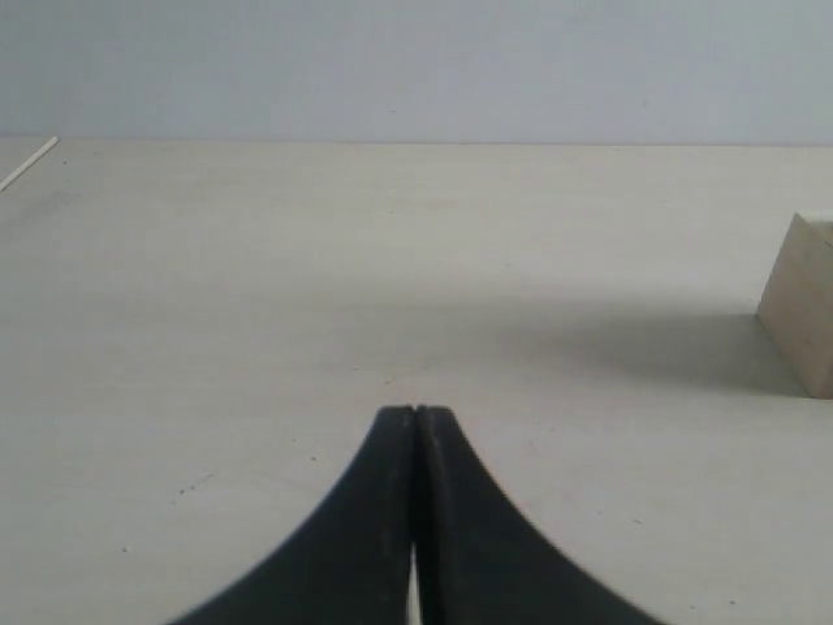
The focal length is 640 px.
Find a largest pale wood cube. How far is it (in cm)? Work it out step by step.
Position in the image: (797, 302)
Opposite edges: (795, 215), (795, 370)
Size in pixels = 370 - 215 = 155 px
Real size: about 9.2 cm
Depth = focal length * real size / size in pixels = 640 * 9.2 / 155 = 38.0 cm
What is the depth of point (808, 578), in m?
0.275
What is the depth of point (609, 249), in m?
0.499
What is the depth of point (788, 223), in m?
0.534
